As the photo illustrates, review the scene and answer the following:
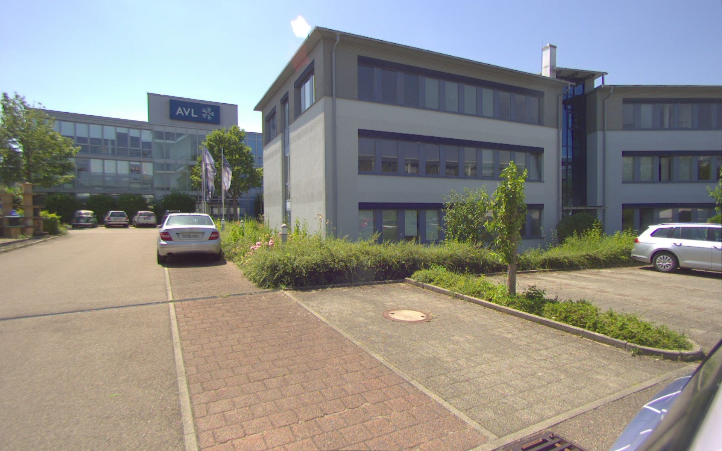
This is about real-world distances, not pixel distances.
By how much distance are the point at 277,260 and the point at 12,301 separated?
4.32m

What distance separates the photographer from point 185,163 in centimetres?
4517

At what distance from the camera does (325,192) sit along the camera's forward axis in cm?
1621

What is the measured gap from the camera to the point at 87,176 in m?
39.9

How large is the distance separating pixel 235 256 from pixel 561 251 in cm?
987

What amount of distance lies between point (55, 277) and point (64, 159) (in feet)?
98.8

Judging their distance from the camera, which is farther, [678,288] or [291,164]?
[291,164]

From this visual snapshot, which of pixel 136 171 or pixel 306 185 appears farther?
pixel 136 171

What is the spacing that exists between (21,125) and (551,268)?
37.5 m

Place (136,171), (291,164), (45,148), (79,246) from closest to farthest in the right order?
(79,246) → (291,164) → (45,148) → (136,171)

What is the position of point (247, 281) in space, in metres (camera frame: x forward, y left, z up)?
(7.94, 2.31, -1.23)

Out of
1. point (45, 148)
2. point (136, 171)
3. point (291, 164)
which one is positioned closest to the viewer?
point (291, 164)

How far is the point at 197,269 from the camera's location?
31.5 feet

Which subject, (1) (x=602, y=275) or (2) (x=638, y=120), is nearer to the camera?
(1) (x=602, y=275)

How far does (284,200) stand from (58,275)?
1474 centimetres

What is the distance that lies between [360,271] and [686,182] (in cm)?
2584

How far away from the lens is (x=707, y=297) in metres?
7.31

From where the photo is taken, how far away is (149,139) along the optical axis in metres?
43.3

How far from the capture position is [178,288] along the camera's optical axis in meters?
7.17

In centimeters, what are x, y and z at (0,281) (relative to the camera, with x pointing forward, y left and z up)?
(801, 762, -125)

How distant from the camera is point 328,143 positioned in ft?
52.9

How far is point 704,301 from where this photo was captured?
703 cm

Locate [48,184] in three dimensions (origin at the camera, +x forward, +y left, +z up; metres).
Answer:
(31.97, 26.34, 3.03)
